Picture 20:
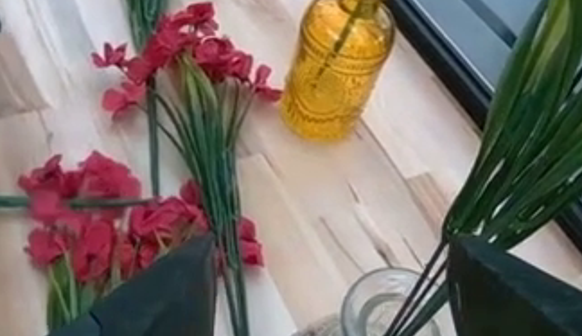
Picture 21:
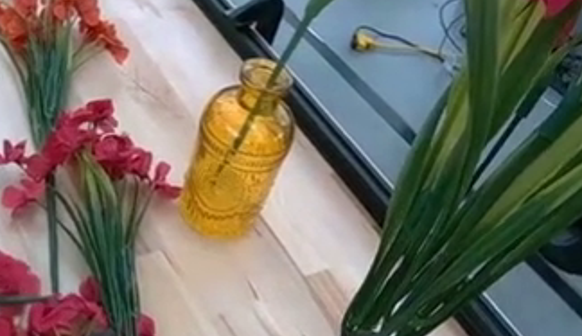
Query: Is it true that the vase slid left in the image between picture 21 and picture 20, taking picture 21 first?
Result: no
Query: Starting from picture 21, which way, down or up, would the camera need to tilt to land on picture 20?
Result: down
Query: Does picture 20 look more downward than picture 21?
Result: yes
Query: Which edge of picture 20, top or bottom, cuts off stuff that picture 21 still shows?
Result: top
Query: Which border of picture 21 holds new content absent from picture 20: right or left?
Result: right
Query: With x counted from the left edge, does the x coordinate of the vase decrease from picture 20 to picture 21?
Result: yes
